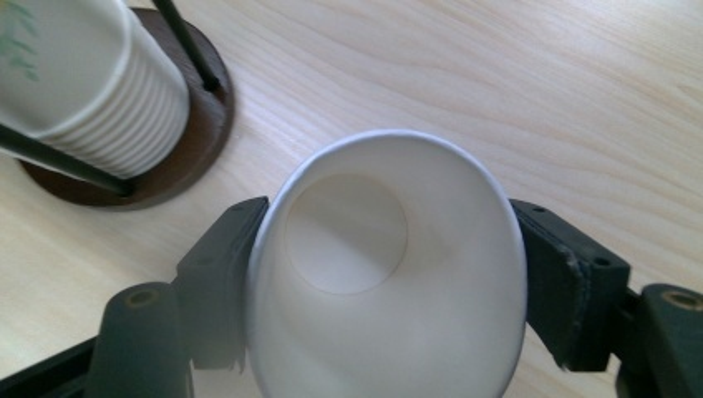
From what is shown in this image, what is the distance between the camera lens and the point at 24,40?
9.5 cm

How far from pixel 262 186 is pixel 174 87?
2.32 inches

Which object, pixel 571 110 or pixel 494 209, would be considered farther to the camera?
pixel 571 110

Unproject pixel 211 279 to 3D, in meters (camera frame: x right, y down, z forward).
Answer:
(-0.025, 0.014, 0.064)

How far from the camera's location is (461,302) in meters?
0.096

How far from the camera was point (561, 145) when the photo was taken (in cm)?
18.7

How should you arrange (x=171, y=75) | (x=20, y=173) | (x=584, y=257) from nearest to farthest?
(x=584, y=257)
(x=171, y=75)
(x=20, y=173)

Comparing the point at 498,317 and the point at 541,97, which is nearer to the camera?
the point at 498,317

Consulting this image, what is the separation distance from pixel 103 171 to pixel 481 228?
14.5cm

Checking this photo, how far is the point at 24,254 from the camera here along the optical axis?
17.1 centimetres

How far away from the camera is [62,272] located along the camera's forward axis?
170mm

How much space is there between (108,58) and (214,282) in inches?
3.94

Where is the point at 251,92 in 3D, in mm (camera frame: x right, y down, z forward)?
(-52, -56, 189)

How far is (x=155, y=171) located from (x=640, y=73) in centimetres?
25.8

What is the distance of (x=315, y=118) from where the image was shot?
187mm

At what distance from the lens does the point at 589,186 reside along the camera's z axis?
18.3cm

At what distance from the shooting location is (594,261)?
6.7cm

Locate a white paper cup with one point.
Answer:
(382, 266)
